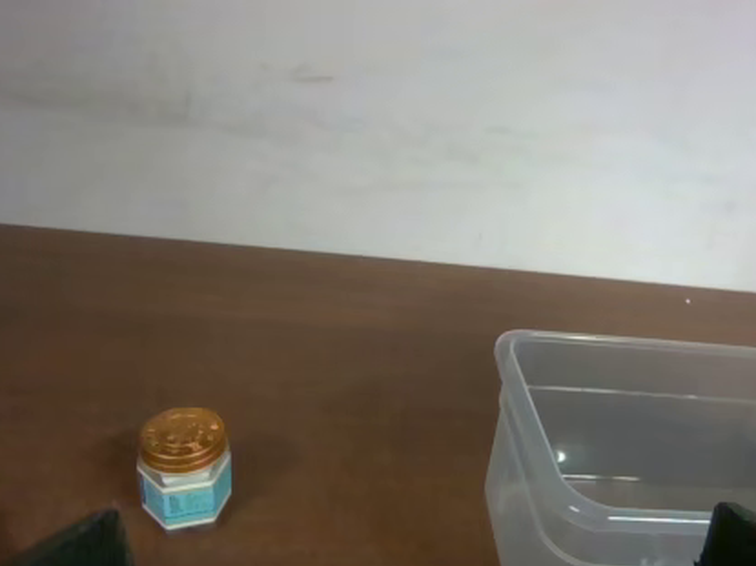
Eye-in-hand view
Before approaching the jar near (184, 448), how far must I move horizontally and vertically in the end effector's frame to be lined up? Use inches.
4.4 inches to the left, 3.9 inches down.

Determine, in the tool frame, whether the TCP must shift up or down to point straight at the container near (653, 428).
Down.

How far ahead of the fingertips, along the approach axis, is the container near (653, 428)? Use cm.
21.8 centimeters.

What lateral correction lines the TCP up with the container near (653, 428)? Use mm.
137 millimeters to the right.

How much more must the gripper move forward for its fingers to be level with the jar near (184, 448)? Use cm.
15.3 centimeters.

